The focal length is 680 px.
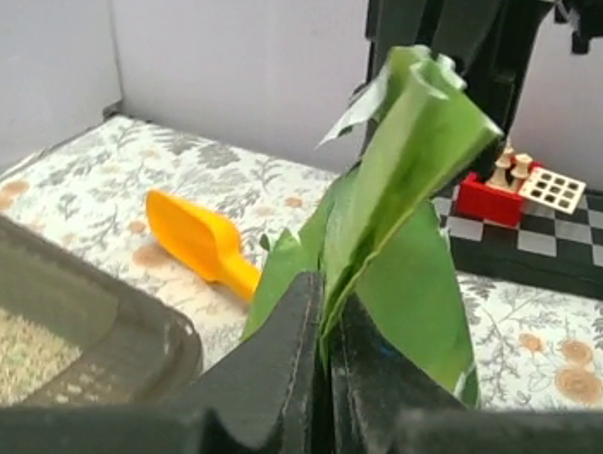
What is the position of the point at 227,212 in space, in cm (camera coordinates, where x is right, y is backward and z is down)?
(-8.0, -74.0, -1.6)

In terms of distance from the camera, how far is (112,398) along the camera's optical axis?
1.344 ft

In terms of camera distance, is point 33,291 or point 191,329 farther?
point 33,291

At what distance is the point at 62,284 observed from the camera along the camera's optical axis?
0.52 metres

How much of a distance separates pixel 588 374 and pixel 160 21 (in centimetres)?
67.0

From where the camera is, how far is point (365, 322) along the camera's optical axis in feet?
0.36

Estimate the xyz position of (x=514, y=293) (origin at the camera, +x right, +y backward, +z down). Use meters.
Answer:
(0.205, -0.641, 0.064)

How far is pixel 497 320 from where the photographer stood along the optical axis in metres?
0.61

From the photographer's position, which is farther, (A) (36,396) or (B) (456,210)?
(B) (456,210)

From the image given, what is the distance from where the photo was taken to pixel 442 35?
0.872ft

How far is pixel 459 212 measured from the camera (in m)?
0.69

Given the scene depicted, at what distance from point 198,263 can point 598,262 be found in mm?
376

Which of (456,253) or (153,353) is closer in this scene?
(153,353)

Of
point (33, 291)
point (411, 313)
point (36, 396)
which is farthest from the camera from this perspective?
point (33, 291)

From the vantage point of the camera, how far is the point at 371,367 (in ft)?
0.30

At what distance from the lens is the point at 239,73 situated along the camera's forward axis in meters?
0.88

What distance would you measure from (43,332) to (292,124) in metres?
0.43

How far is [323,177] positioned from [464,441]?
78.9 cm

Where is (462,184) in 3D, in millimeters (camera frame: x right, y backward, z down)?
(164, -676, -43)

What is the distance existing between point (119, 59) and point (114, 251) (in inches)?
15.20

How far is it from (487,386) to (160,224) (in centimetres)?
33.7

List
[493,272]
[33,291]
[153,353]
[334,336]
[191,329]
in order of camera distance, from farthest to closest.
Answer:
[493,272] > [33,291] > [191,329] > [153,353] > [334,336]

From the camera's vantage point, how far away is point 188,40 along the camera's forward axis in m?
0.89
